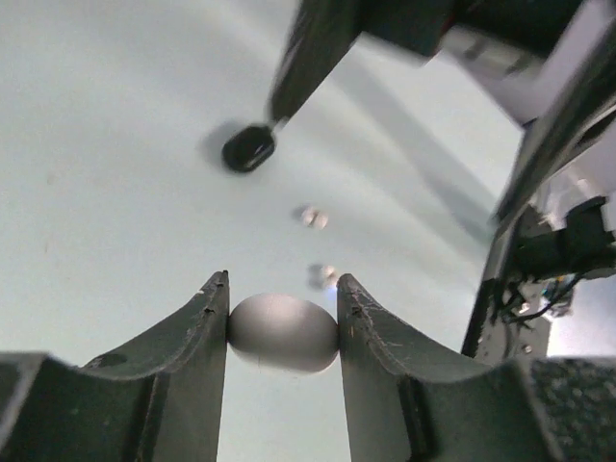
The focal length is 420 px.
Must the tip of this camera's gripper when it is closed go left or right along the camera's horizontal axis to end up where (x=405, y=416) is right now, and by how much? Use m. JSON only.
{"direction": "right", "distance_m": 0.021}

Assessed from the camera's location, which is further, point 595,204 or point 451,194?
point 451,194

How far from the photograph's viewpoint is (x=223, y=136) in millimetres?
431

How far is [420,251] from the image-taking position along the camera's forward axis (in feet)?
1.719

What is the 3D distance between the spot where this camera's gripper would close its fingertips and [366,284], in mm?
326

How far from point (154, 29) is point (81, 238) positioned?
24.0 cm

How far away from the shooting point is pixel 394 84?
1.973 feet

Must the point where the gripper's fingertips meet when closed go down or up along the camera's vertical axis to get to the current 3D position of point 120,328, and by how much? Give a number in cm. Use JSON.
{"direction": "down", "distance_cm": 5.9}

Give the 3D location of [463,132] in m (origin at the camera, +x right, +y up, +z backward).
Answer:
(0.241, 0.154, -0.652)

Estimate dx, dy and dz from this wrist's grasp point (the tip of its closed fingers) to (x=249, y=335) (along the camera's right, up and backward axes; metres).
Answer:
(-0.011, -0.013, 0.022)

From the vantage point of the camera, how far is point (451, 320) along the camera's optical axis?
0.514 metres

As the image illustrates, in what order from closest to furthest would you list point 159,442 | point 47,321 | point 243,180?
point 159,442
point 47,321
point 243,180

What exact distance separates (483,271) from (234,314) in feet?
1.715

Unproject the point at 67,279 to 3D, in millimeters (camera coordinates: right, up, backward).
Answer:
(-190, -38, -319)

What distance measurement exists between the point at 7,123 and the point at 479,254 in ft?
1.837

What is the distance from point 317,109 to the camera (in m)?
0.510

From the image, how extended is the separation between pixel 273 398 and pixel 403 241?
0.248m

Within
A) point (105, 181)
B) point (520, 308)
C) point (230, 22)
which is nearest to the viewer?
point (105, 181)

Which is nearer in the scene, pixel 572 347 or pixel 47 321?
pixel 47 321

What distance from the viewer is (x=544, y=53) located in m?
0.181

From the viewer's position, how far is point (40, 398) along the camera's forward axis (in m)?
0.035

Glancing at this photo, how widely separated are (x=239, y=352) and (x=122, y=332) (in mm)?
238

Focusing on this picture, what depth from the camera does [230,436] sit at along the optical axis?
0.343m

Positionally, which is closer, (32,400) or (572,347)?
(32,400)

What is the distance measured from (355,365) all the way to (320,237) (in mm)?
354

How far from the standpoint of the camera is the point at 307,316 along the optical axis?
0.129 meters

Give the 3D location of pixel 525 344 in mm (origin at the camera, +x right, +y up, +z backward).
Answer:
(288, -150, -558)
